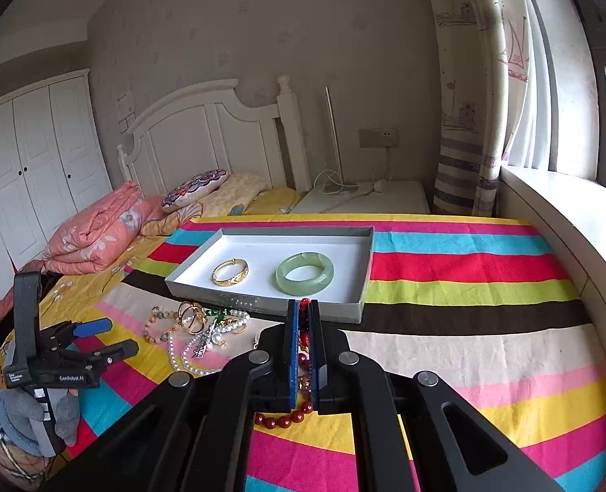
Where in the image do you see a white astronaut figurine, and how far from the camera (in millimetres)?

Not in frame.

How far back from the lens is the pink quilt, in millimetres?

Approx. 882 mm.

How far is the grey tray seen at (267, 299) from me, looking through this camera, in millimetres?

Approx. 282 mm.

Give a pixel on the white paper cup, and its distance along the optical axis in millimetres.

No white paper cup visible.

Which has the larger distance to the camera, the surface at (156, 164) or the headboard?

The surface at (156, 164).

